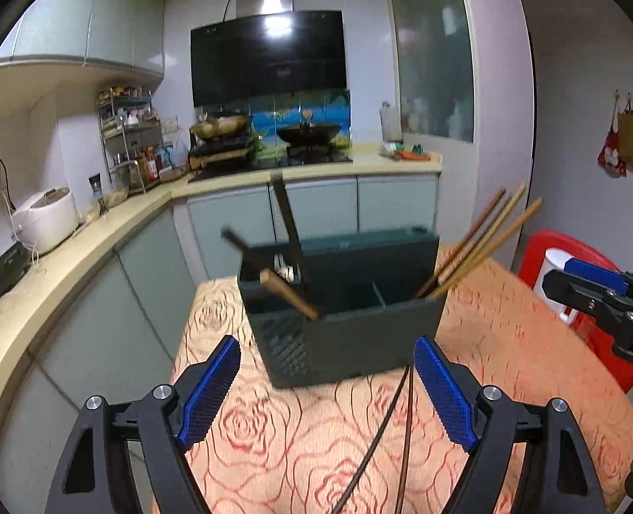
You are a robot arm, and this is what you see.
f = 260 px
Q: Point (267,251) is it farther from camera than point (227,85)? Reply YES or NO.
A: NO
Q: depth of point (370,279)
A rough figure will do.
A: approximately 28 cm
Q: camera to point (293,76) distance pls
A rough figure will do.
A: approximately 119 cm
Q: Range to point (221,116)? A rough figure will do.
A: approximately 108 cm
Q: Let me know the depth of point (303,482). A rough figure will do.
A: approximately 19 cm
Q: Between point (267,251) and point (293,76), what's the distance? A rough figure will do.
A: approximately 133 cm
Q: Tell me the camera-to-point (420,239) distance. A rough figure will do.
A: approximately 27 cm
